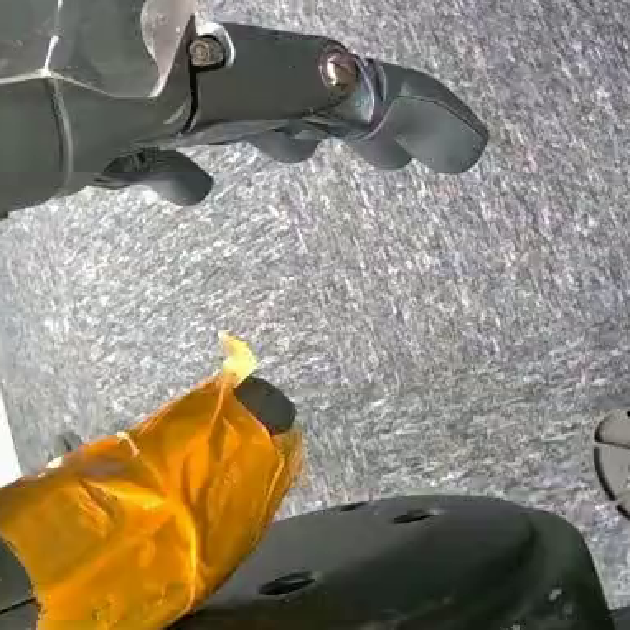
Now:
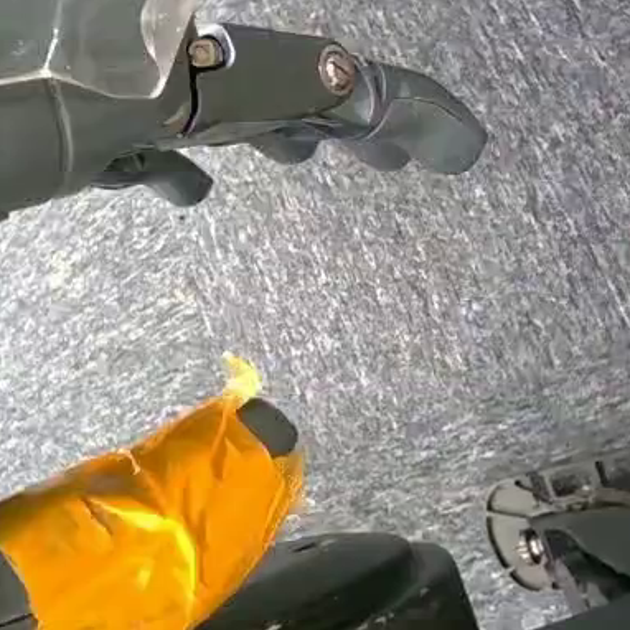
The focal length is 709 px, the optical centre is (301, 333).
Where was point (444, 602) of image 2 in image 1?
[579, 605]
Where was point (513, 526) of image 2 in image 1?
[623, 459]
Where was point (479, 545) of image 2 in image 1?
[583, 475]
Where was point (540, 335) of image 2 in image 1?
out of view
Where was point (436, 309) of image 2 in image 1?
[546, 225]
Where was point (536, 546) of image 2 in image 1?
out of view
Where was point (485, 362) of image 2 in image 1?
[600, 282]
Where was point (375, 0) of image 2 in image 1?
out of view
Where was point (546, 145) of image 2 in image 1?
out of view
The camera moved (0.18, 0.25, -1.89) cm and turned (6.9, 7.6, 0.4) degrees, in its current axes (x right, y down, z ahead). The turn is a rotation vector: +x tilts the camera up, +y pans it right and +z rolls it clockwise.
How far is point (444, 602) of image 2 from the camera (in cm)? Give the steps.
In image 1: (579, 605)
Lens distortion: small
Corrected for the turn = (579, 605) rotated by (-6.9, -7.6, -0.4) degrees = (489, 692)
Parallax in y = 692 - 602 = 90 px
Pixels from centre = 692 - 333 = 359 px
Depth = (focal length × move down - pixels from centre × move ahead) / parallax = (709 × 0.25 - 359 × (-1.89)) / 90 = (177.25 - (-678.51)) / 90 = 855.76 / 90 = 9.5 cm
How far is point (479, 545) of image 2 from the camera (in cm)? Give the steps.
In image 1: (583, 475)
Lens distortion: small
Corrected for the turn = (583, 475) rotated by (-6.9, -7.6, -0.4) degrees = (487, 557)
Parallax in y = 557 - 545 = 12 px
Pixels from centre = 557 - 333 = 224 px
Depth = (focal length × move down - pixels from centre × move ahead) / parallax = (709 × 0.25 - 224 × (-1.89)) / 12 = (177.25 - (-423.36)) / 12 = 600.61 / 12 = 50.1 cm
